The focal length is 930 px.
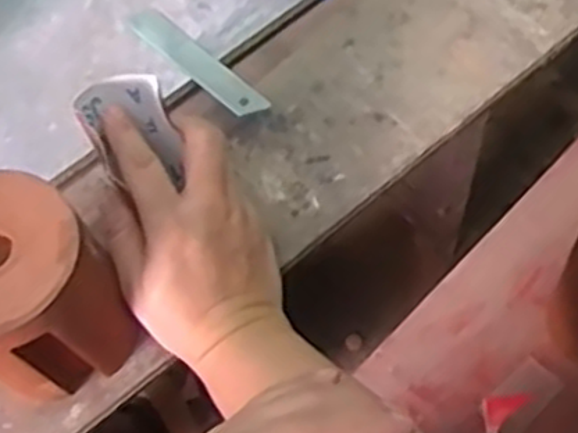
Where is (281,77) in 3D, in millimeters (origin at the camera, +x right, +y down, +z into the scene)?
(-4, -82, 552)

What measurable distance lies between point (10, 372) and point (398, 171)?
0.226 meters

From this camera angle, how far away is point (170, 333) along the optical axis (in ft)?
1.481

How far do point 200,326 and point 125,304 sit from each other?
0.043 meters

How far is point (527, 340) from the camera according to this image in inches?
27.78

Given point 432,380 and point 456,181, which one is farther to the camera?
point 456,181

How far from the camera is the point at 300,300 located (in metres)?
1.088

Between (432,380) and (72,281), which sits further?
(432,380)

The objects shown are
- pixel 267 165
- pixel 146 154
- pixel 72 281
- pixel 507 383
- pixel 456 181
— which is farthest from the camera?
pixel 456 181

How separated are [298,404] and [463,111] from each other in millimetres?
229

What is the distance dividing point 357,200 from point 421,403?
0.240 meters

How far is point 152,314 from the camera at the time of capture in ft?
1.482

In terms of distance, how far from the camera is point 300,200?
51.5cm

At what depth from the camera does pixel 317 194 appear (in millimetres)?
515

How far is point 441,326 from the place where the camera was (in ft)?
2.345

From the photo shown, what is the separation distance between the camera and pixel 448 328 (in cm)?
71.4

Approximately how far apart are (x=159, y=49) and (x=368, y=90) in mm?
123

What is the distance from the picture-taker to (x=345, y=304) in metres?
1.110

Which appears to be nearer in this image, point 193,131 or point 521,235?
point 193,131

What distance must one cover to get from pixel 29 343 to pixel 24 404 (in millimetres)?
89

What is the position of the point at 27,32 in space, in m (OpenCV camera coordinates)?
(-0.152, -0.108, 0.561)

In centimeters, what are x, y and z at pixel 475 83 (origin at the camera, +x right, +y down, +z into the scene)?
(10.7, -7.6, 52.9)

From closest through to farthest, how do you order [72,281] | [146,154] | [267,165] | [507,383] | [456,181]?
[72,281]
[146,154]
[267,165]
[507,383]
[456,181]
